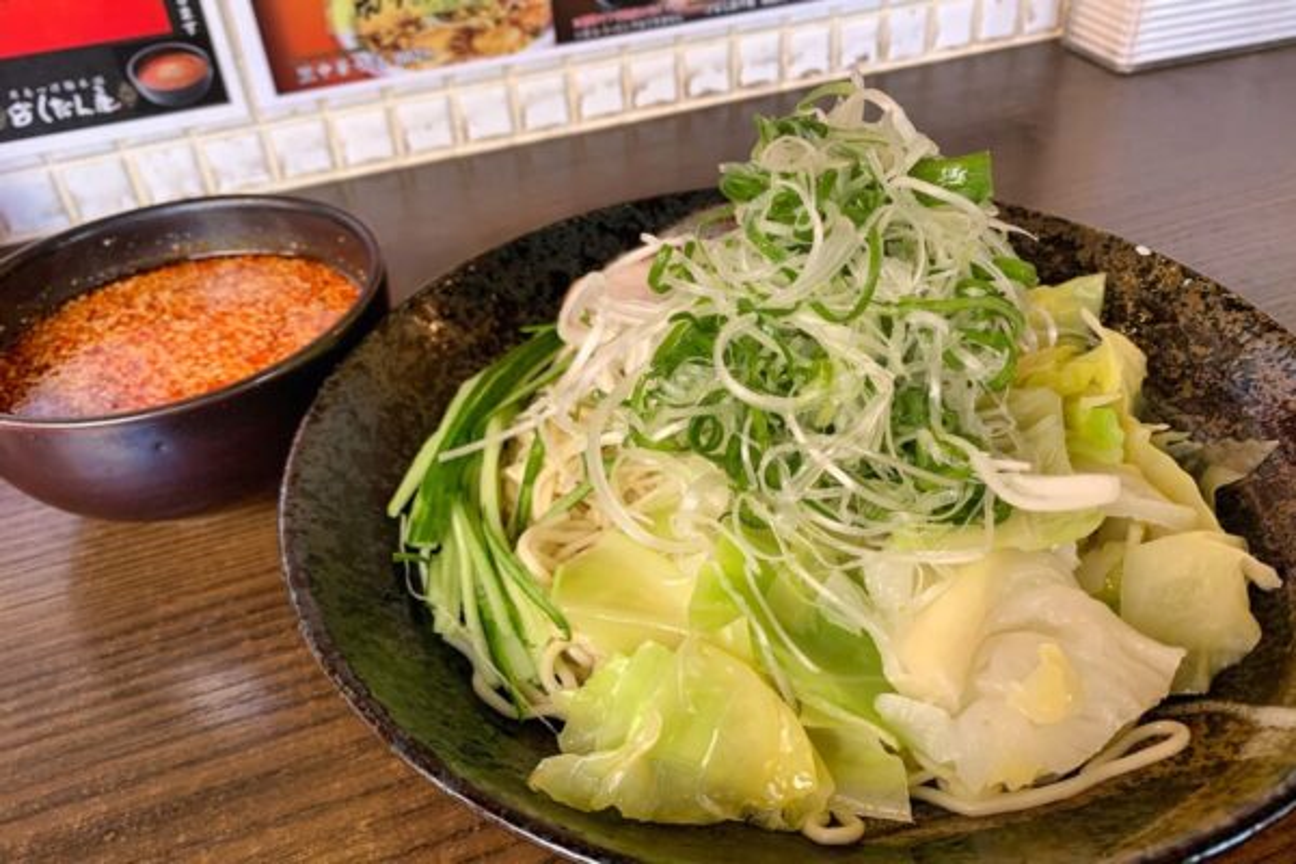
Prompt: How broad is the boiled cabbage leaf at x=1018, y=675?
Response: 6.3 cm

